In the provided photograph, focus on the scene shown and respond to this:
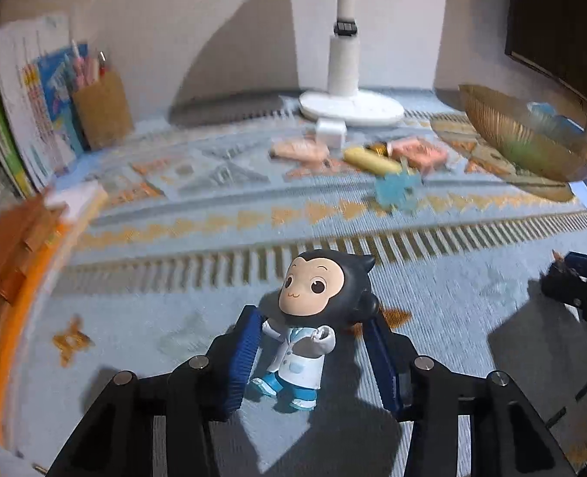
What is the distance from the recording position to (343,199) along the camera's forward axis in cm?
21.3

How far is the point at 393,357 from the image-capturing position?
0.239ft

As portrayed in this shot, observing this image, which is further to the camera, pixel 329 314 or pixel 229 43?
pixel 229 43

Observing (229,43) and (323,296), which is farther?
(229,43)

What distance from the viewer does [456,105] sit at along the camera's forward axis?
420 millimetres

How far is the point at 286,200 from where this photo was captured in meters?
0.215

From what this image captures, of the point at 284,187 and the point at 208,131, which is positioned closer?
the point at 284,187

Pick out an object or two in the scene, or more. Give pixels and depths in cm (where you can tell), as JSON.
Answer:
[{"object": "patterned blue mat", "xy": [464, 301], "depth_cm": 14.0}, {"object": "orange folder", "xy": [5, 257]}]

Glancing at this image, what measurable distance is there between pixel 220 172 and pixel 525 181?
0.372 metres

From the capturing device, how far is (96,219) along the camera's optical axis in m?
0.215

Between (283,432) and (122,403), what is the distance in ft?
0.254

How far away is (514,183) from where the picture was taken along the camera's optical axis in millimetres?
235

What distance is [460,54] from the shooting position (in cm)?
36.1

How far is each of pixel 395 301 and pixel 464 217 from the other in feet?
0.373

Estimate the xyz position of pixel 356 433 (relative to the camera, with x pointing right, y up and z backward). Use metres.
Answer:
(0.028, -0.090, -0.096)

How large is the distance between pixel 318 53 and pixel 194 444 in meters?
0.502

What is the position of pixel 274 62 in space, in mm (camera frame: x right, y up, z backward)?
(-37, 304, -389)

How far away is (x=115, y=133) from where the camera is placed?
13.72 inches
